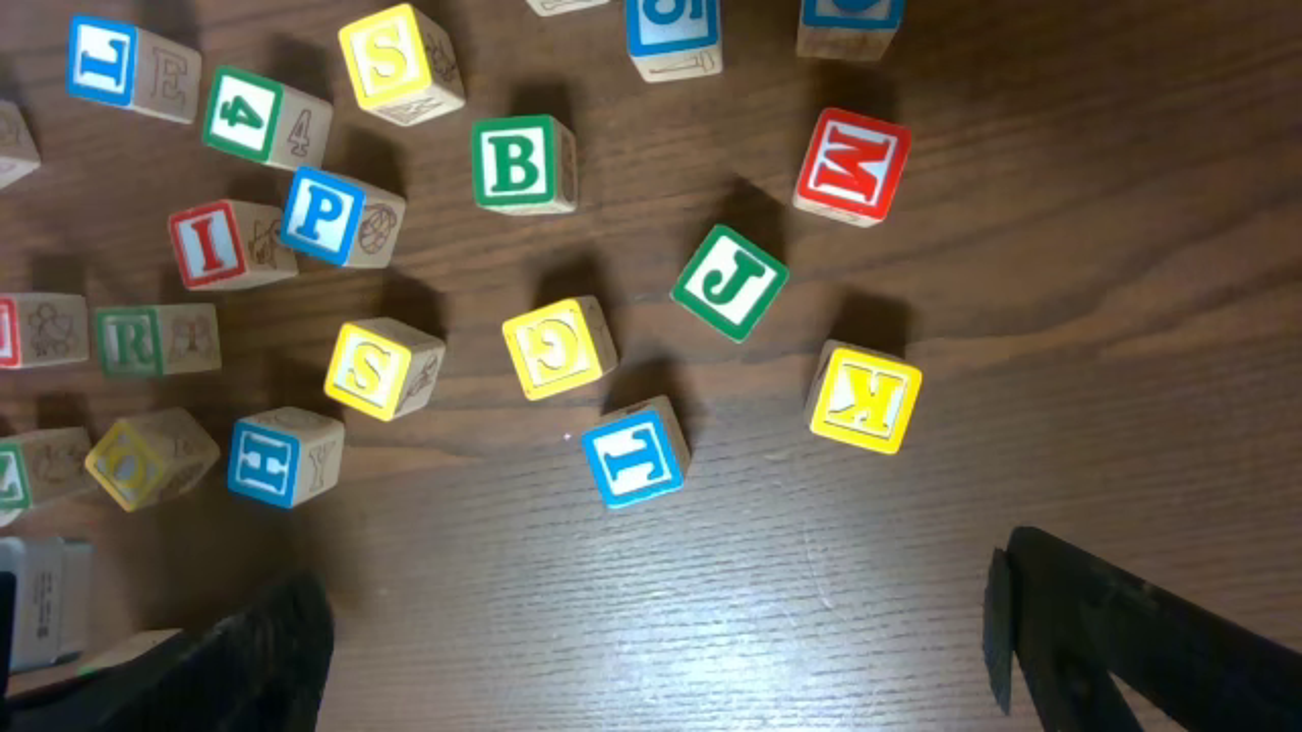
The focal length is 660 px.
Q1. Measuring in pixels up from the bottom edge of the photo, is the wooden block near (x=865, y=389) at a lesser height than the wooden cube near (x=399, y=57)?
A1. yes

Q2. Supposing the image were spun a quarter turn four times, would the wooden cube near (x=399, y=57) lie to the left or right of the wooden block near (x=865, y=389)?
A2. left

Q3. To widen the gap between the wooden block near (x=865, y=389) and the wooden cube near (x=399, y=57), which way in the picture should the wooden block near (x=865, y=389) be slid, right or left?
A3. right

